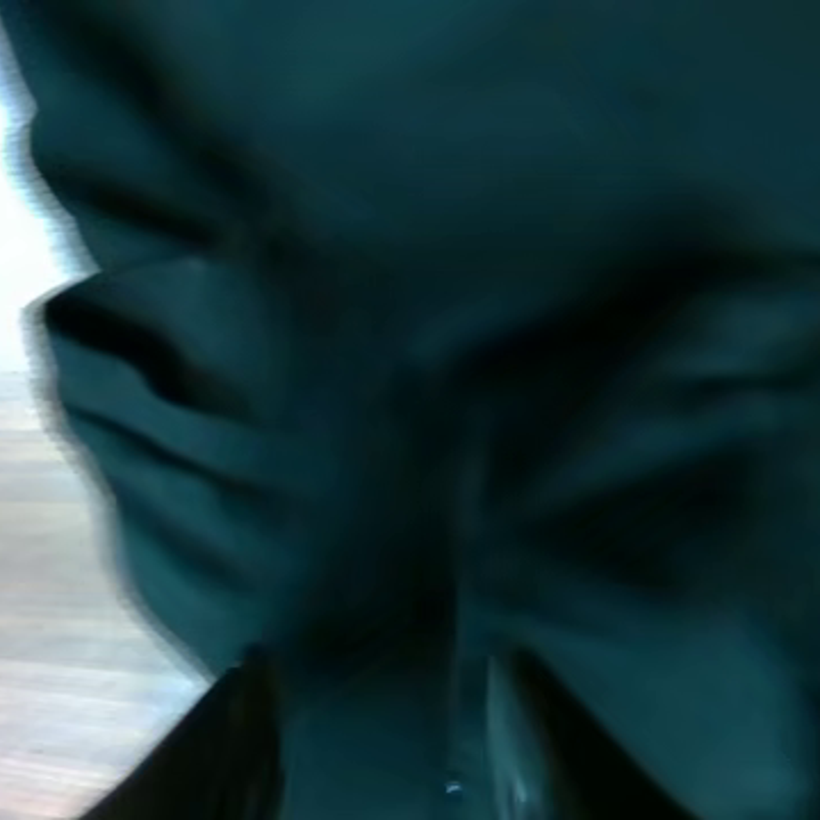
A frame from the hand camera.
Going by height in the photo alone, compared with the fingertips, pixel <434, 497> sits higher.
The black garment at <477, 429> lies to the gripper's right.
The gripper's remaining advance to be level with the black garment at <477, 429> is 9 centimetres.
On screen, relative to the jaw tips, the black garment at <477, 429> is higher.
